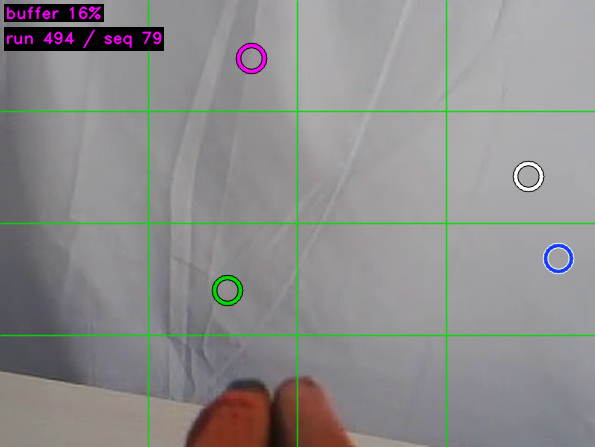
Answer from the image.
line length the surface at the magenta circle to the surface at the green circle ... 23.3 cm
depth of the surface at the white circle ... 81.7 cm
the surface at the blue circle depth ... 85.1 cm
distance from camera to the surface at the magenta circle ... 73.9 cm
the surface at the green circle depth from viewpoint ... 80.0 cm
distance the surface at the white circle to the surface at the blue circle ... 10.1 cm
